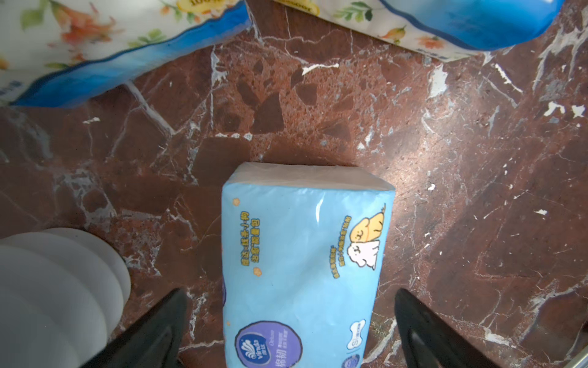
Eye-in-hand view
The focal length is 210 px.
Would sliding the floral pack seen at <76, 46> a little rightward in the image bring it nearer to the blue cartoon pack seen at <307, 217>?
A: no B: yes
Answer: B: yes
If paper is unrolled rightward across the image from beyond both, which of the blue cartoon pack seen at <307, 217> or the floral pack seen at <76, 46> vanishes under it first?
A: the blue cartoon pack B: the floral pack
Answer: B: the floral pack
